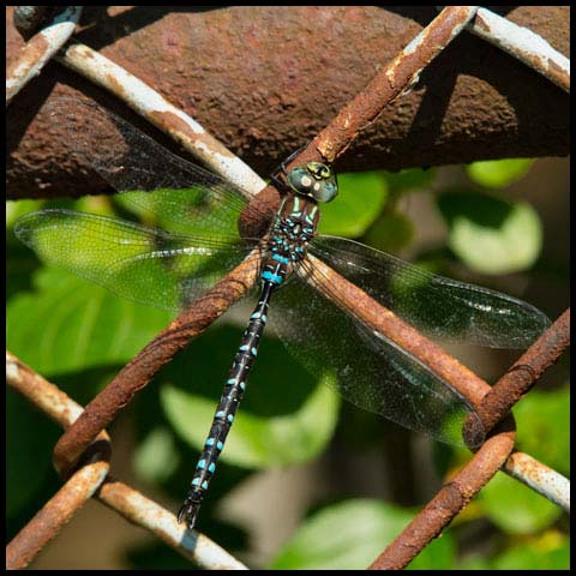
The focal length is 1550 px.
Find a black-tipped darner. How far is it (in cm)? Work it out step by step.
Pixel: (282, 268)
Edge pixels: (30, 214), (520, 347)
Size in the image = √((520 − 30)² + (347 − 214)²) = 508 px
Physical size ≈ 8.3 cm
Depth = focal length × physical size / size in the image = 1550 × 8.3 / 508 = 25.3 cm
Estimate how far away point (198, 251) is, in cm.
26.0
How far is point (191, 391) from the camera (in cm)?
29.5
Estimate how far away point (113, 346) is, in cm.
28.5
